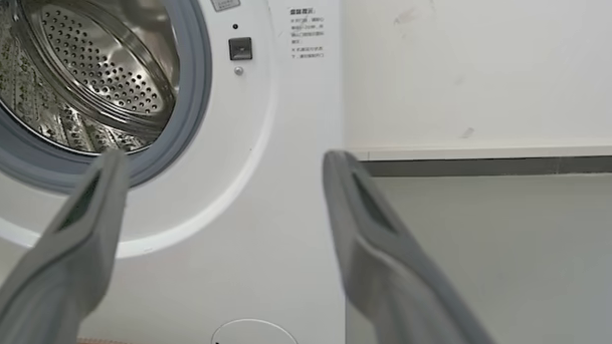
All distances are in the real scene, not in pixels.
Euclidean distance the spot at (x=594, y=185) to the spot at (x=205, y=196) - 93.4 cm
distance camera to the spot at (x=594, y=185) - 115.7 cm
the spot at (x=257, y=180) camera depth - 52.6 cm
the spot at (x=270, y=106) distance from lens - 49.6 cm
the spot at (x=205, y=196) depth - 55.7 cm
distance from camera to the spot at (x=532, y=133) - 116.3 cm
depth of the spot at (x=438, y=31) - 105.4 cm
